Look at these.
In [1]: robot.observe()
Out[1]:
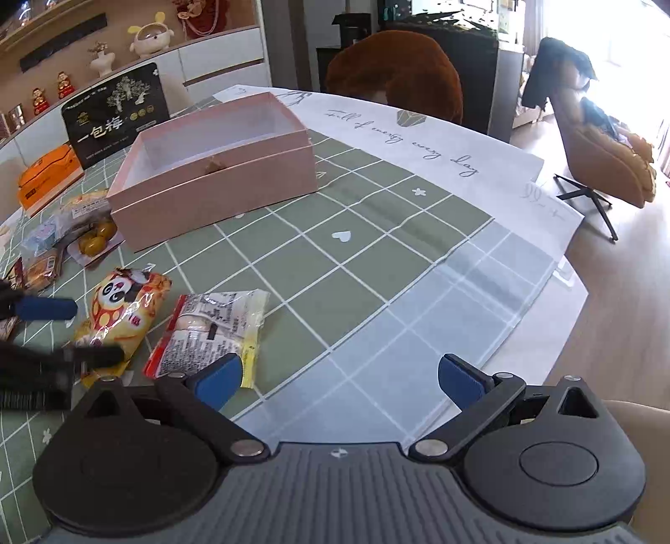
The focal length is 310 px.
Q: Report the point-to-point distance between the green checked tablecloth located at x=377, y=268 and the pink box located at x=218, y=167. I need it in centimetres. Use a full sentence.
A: Measured point to point, the green checked tablecloth located at x=377, y=268 and the pink box located at x=218, y=167 are 16.0 cm apart.
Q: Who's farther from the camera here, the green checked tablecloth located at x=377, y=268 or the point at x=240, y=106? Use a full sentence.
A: Ranking the green checked tablecloth located at x=377, y=268 and the point at x=240, y=106 by depth, the farther comes out as the point at x=240, y=106.
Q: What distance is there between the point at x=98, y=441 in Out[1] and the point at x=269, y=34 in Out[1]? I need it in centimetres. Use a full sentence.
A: The direct distance between the point at x=98, y=441 in Out[1] and the point at x=269, y=34 in Out[1] works out to 356.5 cm.
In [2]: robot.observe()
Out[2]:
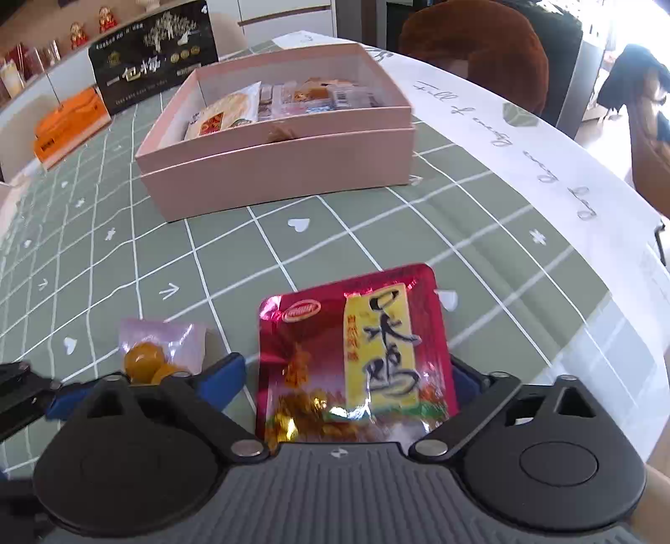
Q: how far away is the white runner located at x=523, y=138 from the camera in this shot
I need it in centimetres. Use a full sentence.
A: The white runner located at x=523, y=138 has a depth from the camera of 26.3 cm.
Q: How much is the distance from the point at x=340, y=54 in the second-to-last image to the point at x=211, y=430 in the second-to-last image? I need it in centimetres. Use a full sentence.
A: Taking depth into account, the point at x=340, y=54 in the second-to-last image and the point at x=211, y=430 in the second-to-last image are 124.6 cm apart.
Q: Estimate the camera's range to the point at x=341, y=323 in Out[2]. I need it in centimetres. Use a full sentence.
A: The distance from the camera to the point at x=341, y=323 in Out[2] comes out to 12.8 cm.
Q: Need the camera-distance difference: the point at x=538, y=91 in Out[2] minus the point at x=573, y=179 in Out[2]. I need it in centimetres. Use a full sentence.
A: The difference in camera distance, the point at x=538, y=91 in Out[2] minus the point at x=573, y=179 in Out[2], is 36.6 cm.
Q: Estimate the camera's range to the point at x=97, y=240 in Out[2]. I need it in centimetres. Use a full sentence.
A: The depth of the point at x=97, y=240 in Out[2] is 22.1 cm.
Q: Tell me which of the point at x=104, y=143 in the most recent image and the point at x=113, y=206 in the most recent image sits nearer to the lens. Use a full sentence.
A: Out of the point at x=104, y=143 in the most recent image and the point at x=113, y=206 in the most recent image, closest to the camera is the point at x=113, y=206 in the most recent image.
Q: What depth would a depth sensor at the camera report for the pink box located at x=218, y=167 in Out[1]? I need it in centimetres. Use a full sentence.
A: The depth of the pink box located at x=218, y=167 in Out[1] is 24.2 cm.
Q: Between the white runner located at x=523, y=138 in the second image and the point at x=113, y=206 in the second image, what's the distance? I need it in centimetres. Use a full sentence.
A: The direct distance between the white runner located at x=523, y=138 in the second image and the point at x=113, y=206 in the second image works out to 42.9 cm.
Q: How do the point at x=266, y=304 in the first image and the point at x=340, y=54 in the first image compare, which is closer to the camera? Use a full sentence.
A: Between the point at x=266, y=304 in the first image and the point at x=340, y=54 in the first image, the one more in the foreground is the point at x=266, y=304 in the first image.
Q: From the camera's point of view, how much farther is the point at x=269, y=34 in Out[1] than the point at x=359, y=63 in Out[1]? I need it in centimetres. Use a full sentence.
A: Behind the point at x=359, y=63 in Out[1], at a greater camera distance, sits the point at x=269, y=34 in Out[1], by 149.0 cm.
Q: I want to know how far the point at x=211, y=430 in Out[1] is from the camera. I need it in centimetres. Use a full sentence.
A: Relative to the camera, the point at x=211, y=430 in Out[1] sits at a depth of 6.0 cm.
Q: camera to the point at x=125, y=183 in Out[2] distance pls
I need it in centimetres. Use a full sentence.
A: The point at x=125, y=183 in Out[2] lies at roughly 26.4 cm from the camera.
